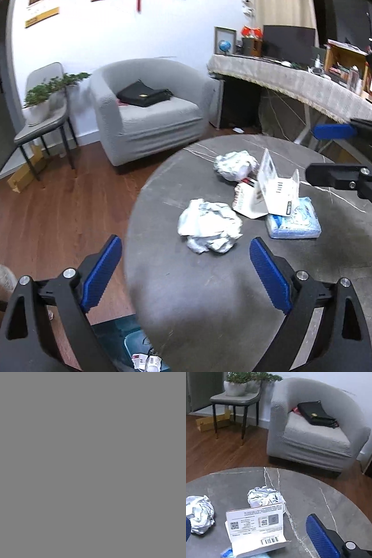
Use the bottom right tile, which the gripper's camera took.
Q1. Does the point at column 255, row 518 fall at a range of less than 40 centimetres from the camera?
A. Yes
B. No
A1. A

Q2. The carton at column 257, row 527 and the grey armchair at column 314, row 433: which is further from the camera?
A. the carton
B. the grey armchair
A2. B

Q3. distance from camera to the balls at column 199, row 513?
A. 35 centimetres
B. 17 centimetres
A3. B

